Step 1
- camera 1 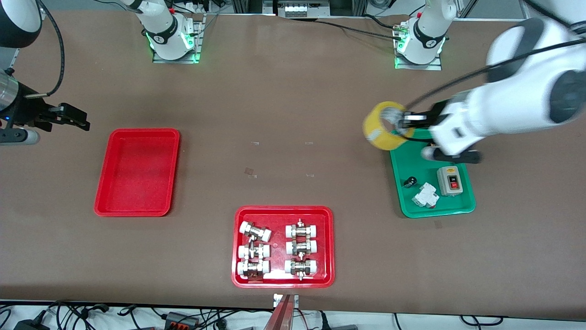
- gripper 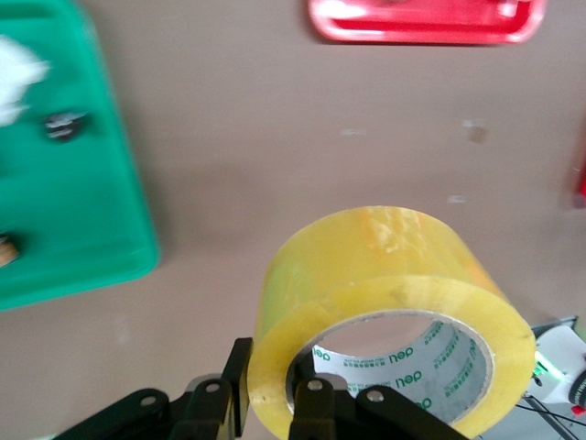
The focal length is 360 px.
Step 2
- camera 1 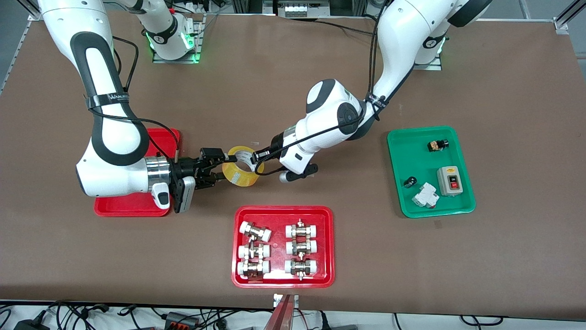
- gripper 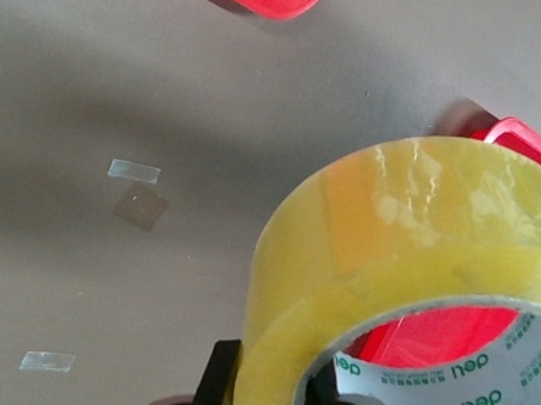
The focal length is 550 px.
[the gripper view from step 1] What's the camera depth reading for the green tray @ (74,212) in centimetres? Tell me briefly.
Roughly 44.2 centimetres.
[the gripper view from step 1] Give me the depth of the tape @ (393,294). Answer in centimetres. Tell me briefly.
Looks like 11.3 centimetres.
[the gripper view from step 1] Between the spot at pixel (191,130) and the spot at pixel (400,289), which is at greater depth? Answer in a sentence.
That's the spot at pixel (191,130).
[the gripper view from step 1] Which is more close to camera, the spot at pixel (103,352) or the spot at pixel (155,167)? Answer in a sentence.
The spot at pixel (155,167) is nearer the lens.
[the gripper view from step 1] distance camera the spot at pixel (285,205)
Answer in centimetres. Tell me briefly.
Approximately 52.3 centimetres.
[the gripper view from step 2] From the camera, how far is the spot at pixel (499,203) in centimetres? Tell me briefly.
Somewhere near 12.1 centimetres.
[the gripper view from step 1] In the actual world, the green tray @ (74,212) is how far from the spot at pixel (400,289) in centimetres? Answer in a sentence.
I'd say 45.4 centimetres.
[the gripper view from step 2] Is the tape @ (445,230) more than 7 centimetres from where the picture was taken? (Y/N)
Y
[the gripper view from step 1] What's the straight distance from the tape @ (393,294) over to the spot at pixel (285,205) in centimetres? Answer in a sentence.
It comes to 41.6 centimetres.
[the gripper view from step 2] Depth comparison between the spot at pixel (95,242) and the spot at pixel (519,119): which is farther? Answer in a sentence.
The spot at pixel (519,119) is further away.
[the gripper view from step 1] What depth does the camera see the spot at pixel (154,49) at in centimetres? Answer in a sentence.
The depth is 39.4 centimetres.
